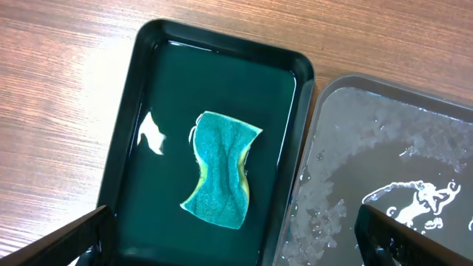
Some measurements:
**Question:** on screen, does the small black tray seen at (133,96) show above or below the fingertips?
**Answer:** Above

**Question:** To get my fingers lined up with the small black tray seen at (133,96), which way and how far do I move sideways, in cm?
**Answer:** Left by 11.3 centimeters

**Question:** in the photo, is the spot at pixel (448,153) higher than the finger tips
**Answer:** Yes

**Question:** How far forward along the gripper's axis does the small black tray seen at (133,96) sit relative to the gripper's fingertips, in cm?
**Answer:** About 18.3 centimeters

